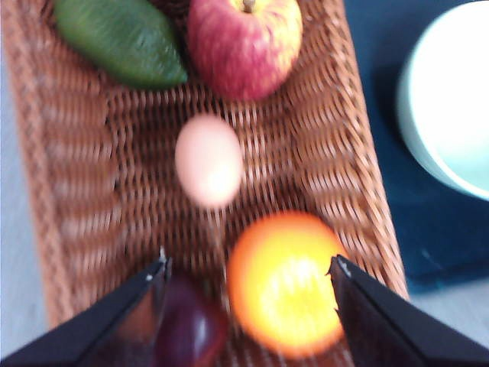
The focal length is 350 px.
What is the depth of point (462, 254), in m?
0.287
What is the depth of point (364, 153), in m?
0.217
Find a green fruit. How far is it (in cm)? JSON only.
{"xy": [124, 36], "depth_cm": 19.9}
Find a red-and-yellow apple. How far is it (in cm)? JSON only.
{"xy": [243, 41], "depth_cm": 19.1}
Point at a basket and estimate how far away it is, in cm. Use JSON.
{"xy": [109, 202], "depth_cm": 23.0}
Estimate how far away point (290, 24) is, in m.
0.199
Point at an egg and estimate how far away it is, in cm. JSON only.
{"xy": [208, 151], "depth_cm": 21.5}
